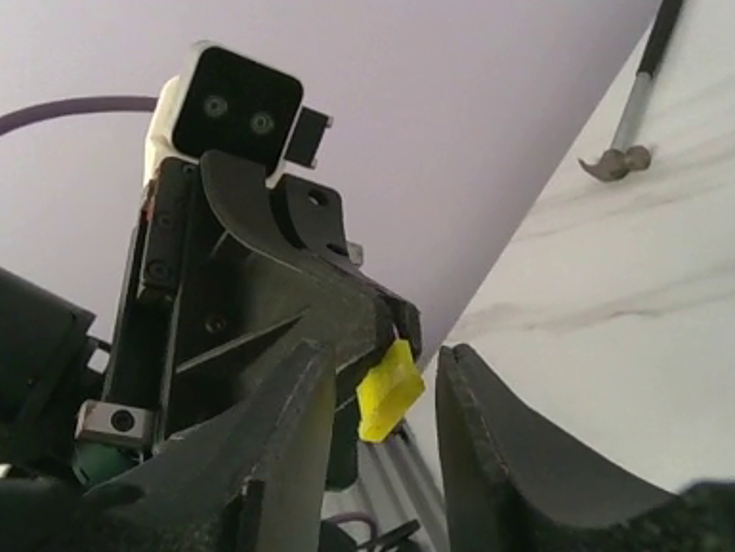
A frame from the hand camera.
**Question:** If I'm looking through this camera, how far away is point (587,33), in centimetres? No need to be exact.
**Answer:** 74

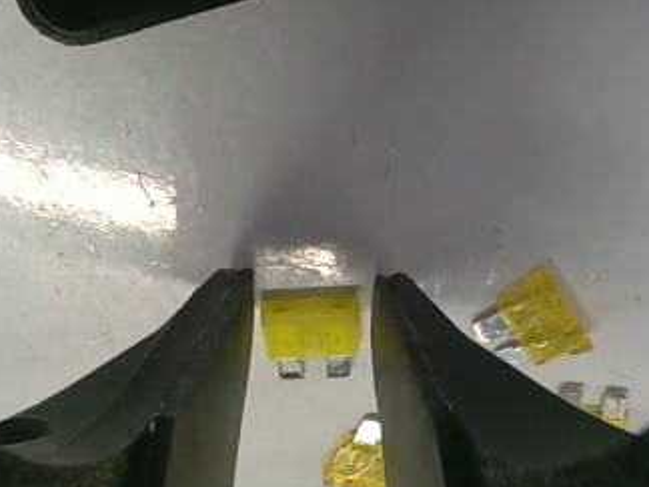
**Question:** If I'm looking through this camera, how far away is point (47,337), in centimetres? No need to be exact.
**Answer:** 16

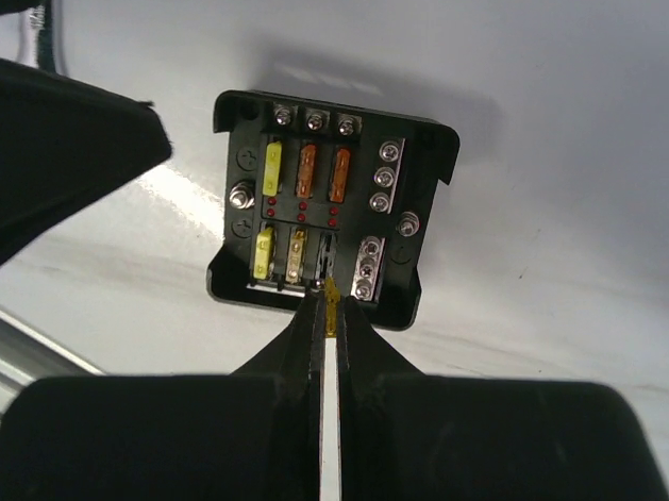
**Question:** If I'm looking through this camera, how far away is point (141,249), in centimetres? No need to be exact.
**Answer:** 21

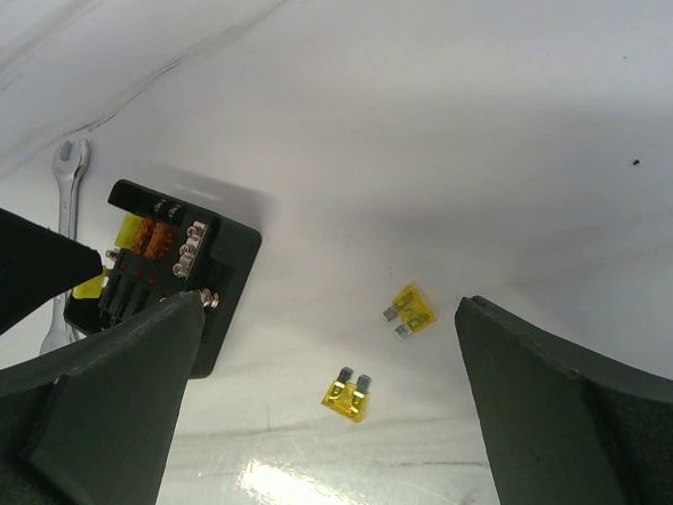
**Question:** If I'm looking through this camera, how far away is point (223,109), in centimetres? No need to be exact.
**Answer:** 27

